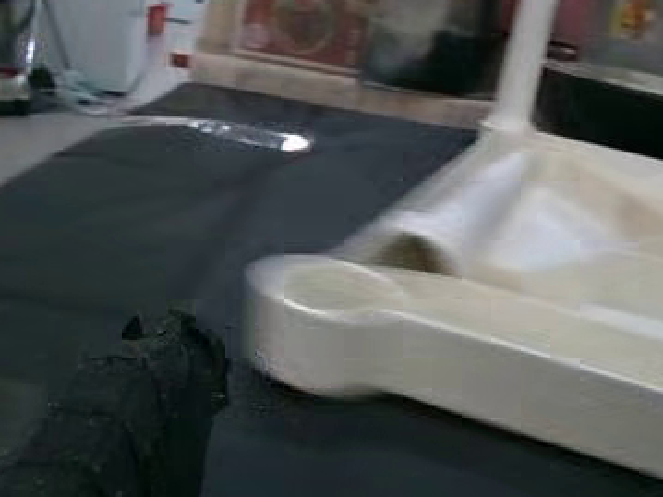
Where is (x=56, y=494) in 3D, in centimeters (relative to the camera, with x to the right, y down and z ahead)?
(-2.2, 2.0, 6.2)

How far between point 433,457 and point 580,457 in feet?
0.201

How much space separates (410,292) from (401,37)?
84.3 centimetres

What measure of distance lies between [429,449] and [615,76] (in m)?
0.742

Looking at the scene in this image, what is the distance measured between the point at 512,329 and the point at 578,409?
39 mm

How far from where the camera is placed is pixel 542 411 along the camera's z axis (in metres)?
0.275

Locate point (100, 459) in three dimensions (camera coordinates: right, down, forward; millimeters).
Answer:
(-20, 18, 67)

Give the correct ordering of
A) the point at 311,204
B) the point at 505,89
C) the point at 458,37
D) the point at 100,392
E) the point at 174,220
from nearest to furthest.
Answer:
the point at 100,392
the point at 174,220
the point at 311,204
the point at 505,89
the point at 458,37

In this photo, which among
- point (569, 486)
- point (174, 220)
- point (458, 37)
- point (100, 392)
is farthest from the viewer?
point (458, 37)

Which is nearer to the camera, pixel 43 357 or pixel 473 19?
pixel 43 357

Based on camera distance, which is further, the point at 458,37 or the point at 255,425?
the point at 458,37

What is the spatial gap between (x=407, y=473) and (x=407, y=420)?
3.3 centimetres

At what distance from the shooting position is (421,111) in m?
1.111

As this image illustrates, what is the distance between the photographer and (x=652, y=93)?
79.1 centimetres

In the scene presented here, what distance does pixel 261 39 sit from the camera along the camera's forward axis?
43.16 inches

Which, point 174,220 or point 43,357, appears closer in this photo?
point 43,357

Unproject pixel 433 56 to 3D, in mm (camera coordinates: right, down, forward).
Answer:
(151, -282, 1098)

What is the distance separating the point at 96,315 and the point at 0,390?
0.065m

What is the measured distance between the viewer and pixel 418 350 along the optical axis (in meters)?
0.281

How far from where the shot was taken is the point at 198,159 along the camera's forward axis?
1.893 ft

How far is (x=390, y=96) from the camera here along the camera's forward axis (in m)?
1.099

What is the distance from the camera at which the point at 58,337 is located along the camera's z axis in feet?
1.026

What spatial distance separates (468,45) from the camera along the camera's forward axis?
3.719 ft
